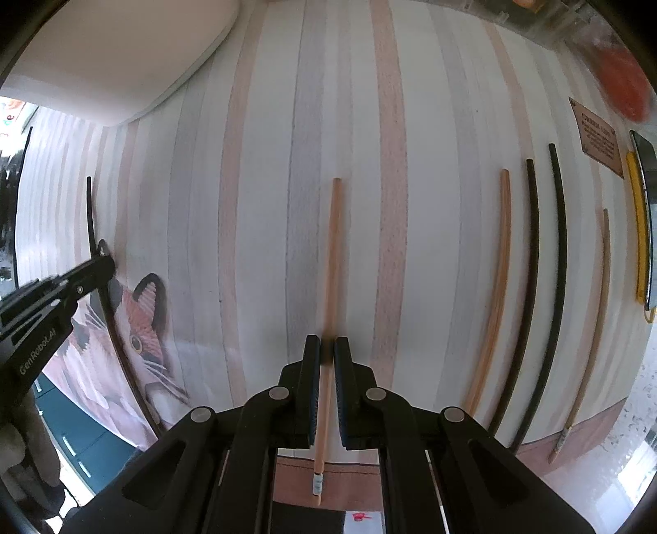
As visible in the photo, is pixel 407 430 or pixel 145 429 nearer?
pixel 407 430

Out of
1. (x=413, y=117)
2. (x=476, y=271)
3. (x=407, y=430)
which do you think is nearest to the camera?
(x=407, y=430)

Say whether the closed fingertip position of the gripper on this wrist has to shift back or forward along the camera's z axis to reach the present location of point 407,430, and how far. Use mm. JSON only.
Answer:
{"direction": "back", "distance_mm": 69}

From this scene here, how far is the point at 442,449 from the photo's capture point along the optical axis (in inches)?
2.35

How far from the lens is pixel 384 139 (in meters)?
0.11

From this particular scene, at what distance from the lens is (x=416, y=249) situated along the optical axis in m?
0.13

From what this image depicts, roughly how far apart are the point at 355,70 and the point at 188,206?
0.12 m

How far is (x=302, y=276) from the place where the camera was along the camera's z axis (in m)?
0.13

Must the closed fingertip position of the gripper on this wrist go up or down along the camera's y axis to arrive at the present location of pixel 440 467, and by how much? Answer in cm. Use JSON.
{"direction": "down", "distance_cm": 2.0}

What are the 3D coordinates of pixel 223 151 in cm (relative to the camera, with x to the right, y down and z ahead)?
(-6.1, -7.1, 12.2)

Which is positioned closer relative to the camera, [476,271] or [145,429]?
[476,271]

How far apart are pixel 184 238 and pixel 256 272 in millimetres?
52

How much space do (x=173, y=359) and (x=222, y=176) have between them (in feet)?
0.42

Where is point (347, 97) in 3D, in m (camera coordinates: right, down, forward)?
(0.008, -0.095, 0.112)

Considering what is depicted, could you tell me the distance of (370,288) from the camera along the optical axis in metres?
0.14

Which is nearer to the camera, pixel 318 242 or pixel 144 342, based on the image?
pixel 318 242

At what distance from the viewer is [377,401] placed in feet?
0.25

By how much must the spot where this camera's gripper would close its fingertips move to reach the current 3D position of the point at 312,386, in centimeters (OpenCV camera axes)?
(-0.8, 0.5, -3.8)

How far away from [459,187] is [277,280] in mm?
106

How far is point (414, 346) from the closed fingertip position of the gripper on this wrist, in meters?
0.05

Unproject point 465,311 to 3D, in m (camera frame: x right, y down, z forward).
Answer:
(0.078, 0.020, 0.134)

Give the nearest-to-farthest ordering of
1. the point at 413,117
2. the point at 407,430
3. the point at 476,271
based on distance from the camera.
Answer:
1. the point at 407,430
2. the point at 413,117
3. the point at 476,271

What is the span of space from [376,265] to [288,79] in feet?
0.39

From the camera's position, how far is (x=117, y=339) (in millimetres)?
154

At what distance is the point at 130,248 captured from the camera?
14.0cm

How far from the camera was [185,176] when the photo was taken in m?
0.13

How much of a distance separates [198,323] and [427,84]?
0.19 metres
